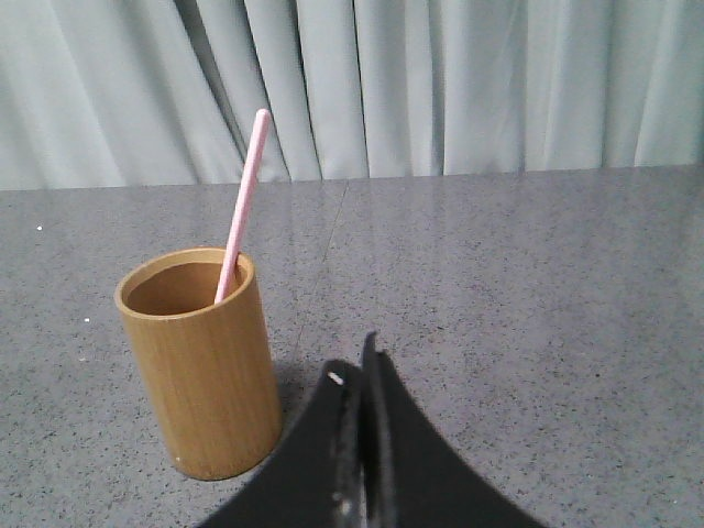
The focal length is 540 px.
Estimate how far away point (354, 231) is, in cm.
64.9
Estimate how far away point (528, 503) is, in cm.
32.1
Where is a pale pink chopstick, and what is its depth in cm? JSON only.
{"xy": [248, 184], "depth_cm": 34.2}
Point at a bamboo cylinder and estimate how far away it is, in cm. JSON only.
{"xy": [201, 351], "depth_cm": 30.5}
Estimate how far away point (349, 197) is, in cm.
73.9
